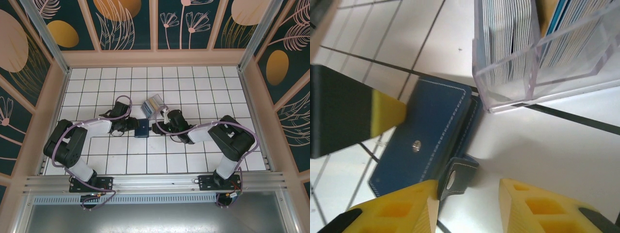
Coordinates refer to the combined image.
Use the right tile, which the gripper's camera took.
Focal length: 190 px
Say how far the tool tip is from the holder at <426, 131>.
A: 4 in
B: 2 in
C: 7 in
B: 2 in
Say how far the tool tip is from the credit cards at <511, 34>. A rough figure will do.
3 in
